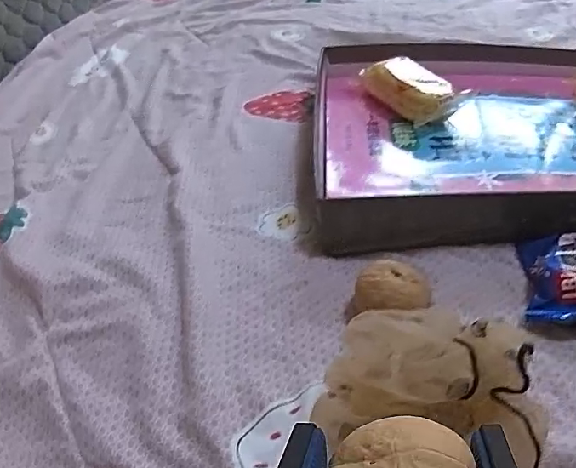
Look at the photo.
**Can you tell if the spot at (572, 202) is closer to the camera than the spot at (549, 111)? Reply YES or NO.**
YES.

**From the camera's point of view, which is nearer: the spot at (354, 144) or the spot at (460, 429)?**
spot at (460, 429)

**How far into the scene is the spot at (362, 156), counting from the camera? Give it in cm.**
35.9

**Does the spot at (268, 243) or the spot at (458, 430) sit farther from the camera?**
spot at (268, 243)

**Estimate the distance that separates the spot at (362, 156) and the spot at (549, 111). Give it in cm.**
17.3

